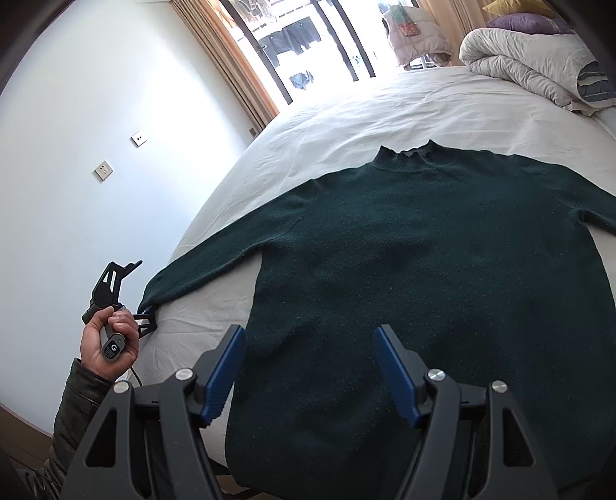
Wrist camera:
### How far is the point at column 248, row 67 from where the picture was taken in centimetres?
171.4 centimeters

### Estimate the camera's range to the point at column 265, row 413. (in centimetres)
20.8 centimeters

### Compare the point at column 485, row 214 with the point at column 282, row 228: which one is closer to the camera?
the point at column 485, row 214

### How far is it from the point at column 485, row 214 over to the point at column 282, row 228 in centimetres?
31.2 centimeters

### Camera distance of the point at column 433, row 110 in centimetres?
52.5 centimeters

